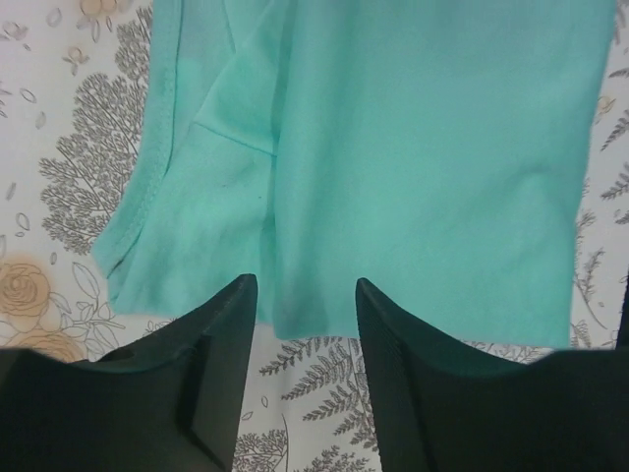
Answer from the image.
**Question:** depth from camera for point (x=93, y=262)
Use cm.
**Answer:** Close to 19.1cm.

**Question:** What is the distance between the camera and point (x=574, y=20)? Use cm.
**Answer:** The camera is 17.7cm from point (x=574, y=20).

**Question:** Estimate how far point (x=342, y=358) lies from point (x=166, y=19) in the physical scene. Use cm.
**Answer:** Just about 19.6cm.

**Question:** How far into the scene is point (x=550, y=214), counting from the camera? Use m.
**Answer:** I'd say 0.192m.

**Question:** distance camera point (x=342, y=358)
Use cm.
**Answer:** Point (x=342, y=358) sits about 21.6cm away.

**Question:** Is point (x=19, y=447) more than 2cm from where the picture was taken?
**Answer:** yes

